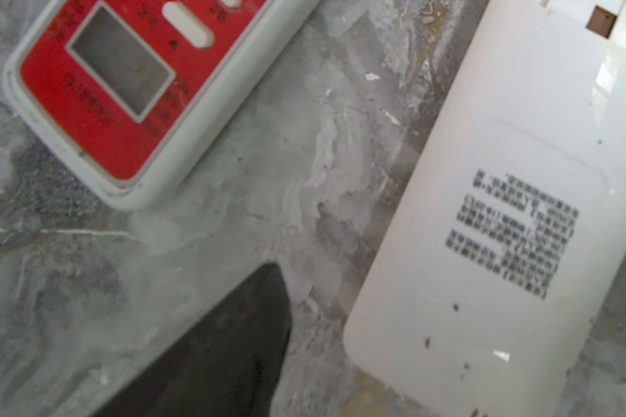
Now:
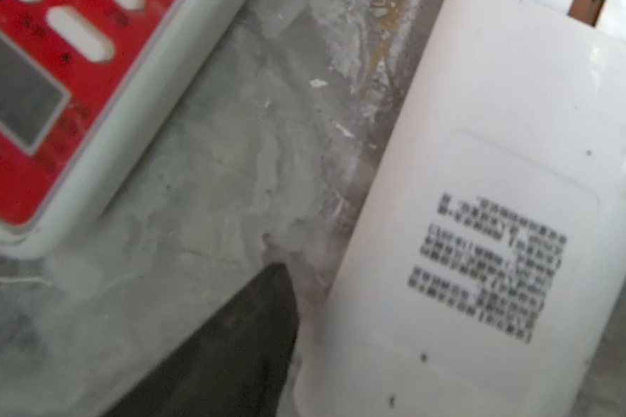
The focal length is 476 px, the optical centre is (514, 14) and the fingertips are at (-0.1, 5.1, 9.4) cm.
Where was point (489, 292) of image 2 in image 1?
[513, 255]
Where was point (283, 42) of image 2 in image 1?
[344, 41]
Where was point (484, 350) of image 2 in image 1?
[507, 303]
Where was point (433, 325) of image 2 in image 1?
[465, 280]
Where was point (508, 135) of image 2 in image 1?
[533, 124]
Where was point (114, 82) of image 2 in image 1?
[211, 66]
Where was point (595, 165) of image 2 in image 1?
[604, 152]
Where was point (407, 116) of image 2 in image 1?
[449, 107]
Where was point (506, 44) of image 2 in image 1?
[535, 50]
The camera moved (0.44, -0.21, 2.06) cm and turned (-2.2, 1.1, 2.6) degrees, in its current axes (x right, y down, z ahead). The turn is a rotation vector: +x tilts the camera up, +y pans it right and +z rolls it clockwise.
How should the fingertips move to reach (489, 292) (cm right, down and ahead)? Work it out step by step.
Match in image 1: (513, 255)
Lens distortion: small
Without the rotation = (513, 255) rotated by (2.2, -1.1, -2.6) degrees = (514, 232)
Shift in y = 232 - 292 = -60 px
Pixels from centre = 232 - 14 = 218 px
Depth = (focal length * move down - pixels from centre * move ahead) / shift = (476 * (-0.21) - 218 * 2.06) / (-60) = (-99.96 - 449.08) / (-60) = -549.04 / (-60) = 9.2 cm
Right of the camera ≈ -0.5 cm
Down from the camera ≈ 5.0 cm
From the fingertips = (right, down, depth) - fingertips = (-0.5, 5.0, 9.2) - (-0.1, 5.1, 9.4) = (-0.4, -0.1, -0.2) cm
Is that point where the fingertips would close? yes
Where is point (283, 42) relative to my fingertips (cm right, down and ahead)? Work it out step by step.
Match in image 1: (344, 41)
Lens distortion: small
Without the rotation = (344, 41) rotated by (2.2, -1.1, -2.6) degrees = (335, 31)
Shift in x = 335 - 283 = 52 px
Pixels from centre = 335 - 514 = -179 px
Depth = (focal length * move right - pixels from centre * move ahead) / shift = (476 * 0.44 - (-179) * 2.06) / 52 = (209.44 - (-368.74)) / 52 = 578.18 / 52 = 11.1 cm
Right of the camera = (x - centre x) * depth / focal length = (283 - 514) * 11.1 / 476 = -5.4 cm
Down from the camera = (y - centre y) * depth / focal length = (42 - 14) * 11.1 / 476 = 0.7 cm
From the fingertips = (right, down, depth) - fingertips = (-5.4, 0.7, 11.1) - (-0.1, 5.1, 9.4) = (-5.3, -4.4, 1.7) cm
Is that point where the fingertips would close? no
